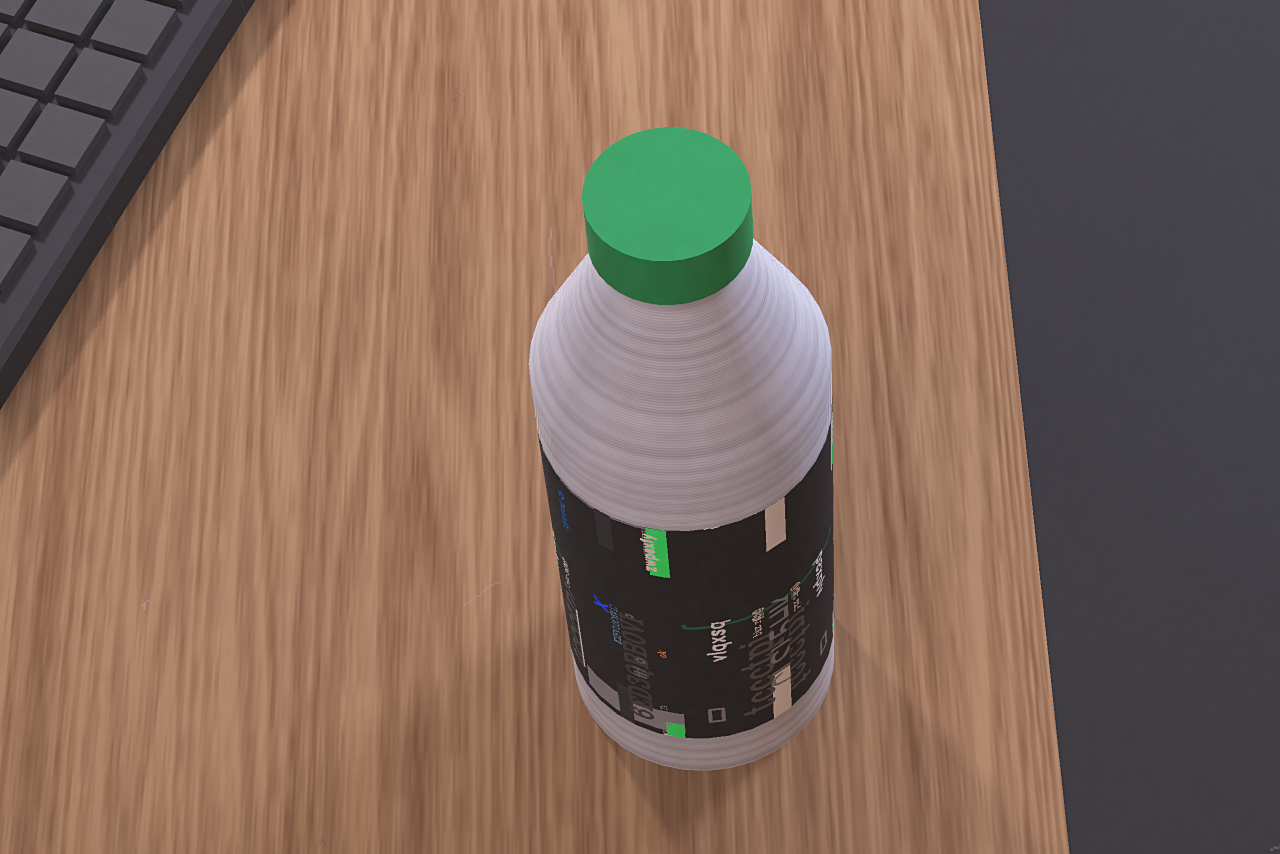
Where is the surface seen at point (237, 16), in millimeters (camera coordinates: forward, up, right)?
(782, 105, -103)

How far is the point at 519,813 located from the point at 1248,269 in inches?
8.67

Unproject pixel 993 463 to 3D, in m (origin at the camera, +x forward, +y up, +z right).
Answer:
(0.701, -0.008, 0.081)

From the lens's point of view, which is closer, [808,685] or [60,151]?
[808,685]

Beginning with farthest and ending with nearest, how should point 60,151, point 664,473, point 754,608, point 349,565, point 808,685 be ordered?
point 60,151, point 349,565, point 808,685, point 754,608, point 664,473

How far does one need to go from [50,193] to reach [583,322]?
22.5 centimetres

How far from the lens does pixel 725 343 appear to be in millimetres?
553

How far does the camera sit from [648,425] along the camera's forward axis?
1.837ft

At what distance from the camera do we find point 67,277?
73.5 centimetres

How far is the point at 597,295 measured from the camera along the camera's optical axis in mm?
555

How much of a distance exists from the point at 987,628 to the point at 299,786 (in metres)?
0.155

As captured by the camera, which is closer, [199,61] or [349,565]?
[349,565]

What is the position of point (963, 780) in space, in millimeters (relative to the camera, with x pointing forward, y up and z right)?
(657, -76, 69)

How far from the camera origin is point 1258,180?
0.742m

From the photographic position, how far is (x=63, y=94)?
0.756m

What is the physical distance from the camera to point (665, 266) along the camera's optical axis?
533mm

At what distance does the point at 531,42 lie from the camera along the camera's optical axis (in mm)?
779

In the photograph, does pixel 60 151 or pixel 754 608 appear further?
pixel 60 151

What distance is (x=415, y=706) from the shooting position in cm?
67.4

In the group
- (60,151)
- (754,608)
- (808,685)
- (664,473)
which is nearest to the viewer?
(664,473)

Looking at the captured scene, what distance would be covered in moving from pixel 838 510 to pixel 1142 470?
0.070 meters

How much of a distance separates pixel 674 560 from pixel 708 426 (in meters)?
0.039

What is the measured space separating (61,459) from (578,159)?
0.147 metres
